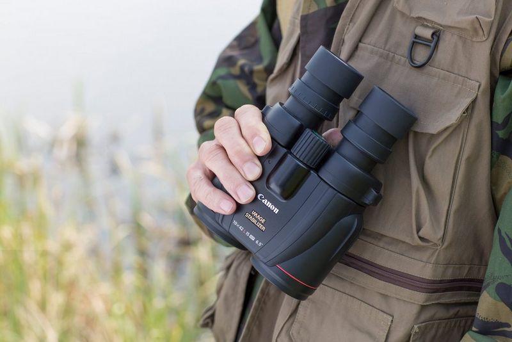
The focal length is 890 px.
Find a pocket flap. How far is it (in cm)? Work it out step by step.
Position in the image: (415, 88)
Opposite edges: (348, 61), (467, 108)
Span in the image = √((467 - 348)² + (108 - 61)²) = 128 px
Physical span ≈ 11.0 cm
Depth = focal length · physical span / span in the image = 890 · 11.0 / 128 = 76.5 cm
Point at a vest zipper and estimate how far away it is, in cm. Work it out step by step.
Position in the image: (410, 278)
Opposite edges: (340, 262), (479, 291)
Span in the image = √((479 - 340)² + (291 - 262)²) = 142 px
Physical span ≈ 12.6 cm
Depth = focal length · physical span / span in the image = 890 · 12.6 / 142 = 79.0 cm
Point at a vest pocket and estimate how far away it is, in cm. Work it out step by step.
Position in the image: (422, 146)
Opposite edges: (405, 58), (420, 244)
Span in the image = √((420 - 405)² + (244 - 58)²) = 187 px
Physical span ≈ 16.1 cm
Depth = focal length · physical span / span in the image = 890 · 16.1 / 187 = 76.6 cm
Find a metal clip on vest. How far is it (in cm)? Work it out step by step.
Position in the image: (424, 40)
Opposite edges: (413, 66), (431, 26)
Span in the image = √((431 - 413)² + (66 - 26)²) = 44 px
Physical span ≈ 3.7 cm
Depth = focal length · physical span / span in the image = 890 · 3.7 / 44 = 74.8 cm
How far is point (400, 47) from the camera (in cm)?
77.6
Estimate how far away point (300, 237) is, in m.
0.763
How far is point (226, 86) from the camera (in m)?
0.992
